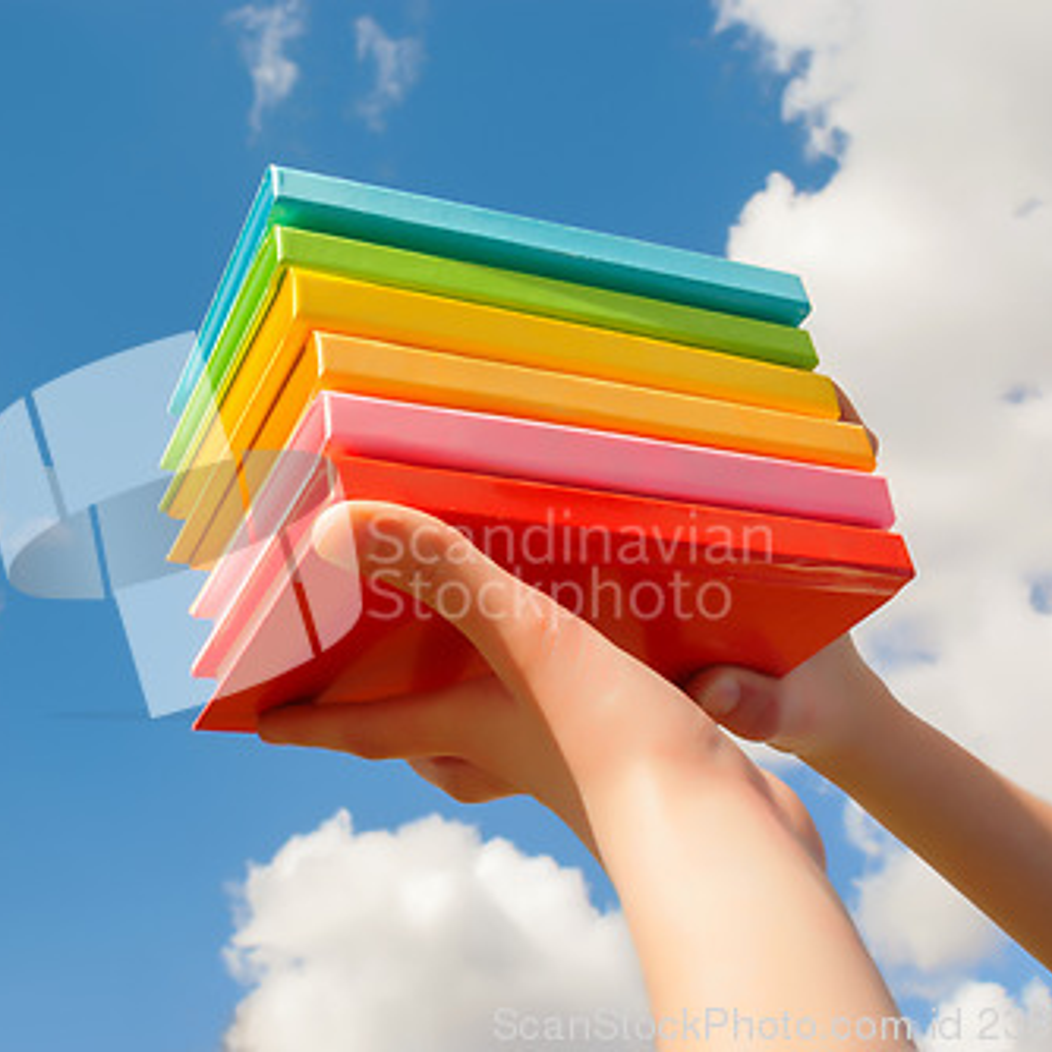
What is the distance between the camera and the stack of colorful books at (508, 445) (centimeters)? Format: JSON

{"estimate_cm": 54.8}

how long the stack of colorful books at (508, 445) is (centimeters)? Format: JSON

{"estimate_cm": 22.0}

